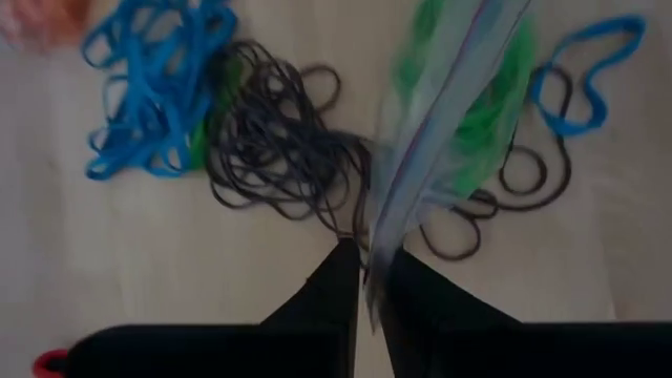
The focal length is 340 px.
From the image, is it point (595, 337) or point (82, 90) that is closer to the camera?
point (595, 337)

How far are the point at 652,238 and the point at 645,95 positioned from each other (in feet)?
0.234

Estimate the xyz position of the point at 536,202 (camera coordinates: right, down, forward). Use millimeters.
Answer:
(104, 5, 178)

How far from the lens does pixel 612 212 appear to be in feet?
0.557

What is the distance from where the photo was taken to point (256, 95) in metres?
0.204

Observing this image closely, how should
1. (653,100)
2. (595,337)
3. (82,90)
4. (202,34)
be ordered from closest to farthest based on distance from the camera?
(595,337)
(653,100)
(202,34)
(82,90)

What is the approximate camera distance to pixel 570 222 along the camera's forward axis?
17.4 centimetres

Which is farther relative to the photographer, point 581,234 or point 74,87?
point 74,87

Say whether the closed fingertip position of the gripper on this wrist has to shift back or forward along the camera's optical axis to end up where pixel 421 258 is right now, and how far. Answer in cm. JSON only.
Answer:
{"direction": "forward", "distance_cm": 8.3}

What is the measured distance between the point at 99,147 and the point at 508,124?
0.259 m

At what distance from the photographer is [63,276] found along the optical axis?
0.841 feet

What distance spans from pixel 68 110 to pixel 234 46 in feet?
0.493

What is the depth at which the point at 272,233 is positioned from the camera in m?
0.215

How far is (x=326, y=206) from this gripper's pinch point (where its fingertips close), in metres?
0.098

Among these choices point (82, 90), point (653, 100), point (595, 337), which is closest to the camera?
point (595, 337)

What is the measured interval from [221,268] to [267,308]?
1.60 inches

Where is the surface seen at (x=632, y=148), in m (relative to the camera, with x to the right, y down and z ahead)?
(0.147, -0.022, 0.168)

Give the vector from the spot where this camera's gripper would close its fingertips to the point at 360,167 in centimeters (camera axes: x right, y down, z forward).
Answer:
(0.3, -3.3, 8.8)

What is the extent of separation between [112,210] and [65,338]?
107 mm

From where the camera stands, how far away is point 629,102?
16.9 cm

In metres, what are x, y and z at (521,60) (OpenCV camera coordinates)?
(0.088, -0.063, 0.162)

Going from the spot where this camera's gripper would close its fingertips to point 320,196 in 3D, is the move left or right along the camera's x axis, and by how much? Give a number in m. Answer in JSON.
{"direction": "left", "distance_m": 0.021}

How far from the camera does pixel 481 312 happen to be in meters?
0.061

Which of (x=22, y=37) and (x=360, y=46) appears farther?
(x=22, y=37)

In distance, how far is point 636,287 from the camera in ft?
0.548

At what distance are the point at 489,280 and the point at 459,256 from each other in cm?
2.0

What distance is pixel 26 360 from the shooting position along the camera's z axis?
0.264m
